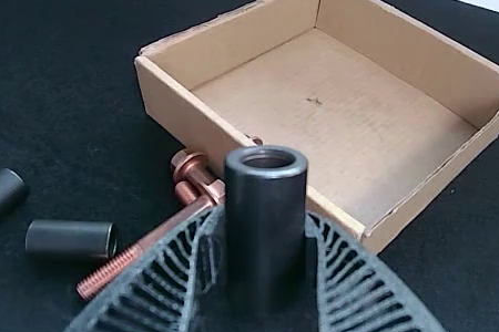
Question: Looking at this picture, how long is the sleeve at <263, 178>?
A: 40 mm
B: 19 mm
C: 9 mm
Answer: A

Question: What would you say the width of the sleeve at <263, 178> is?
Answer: 18 mm

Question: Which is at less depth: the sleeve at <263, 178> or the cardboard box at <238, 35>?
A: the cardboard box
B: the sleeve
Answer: B

